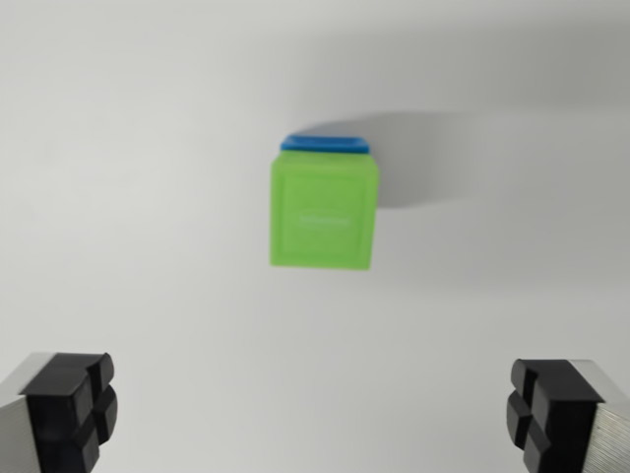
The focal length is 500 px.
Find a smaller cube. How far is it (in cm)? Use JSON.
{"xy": [325, 176], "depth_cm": 24.8}
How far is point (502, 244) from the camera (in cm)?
36.6
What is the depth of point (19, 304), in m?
0.387
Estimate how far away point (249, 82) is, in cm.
33.6
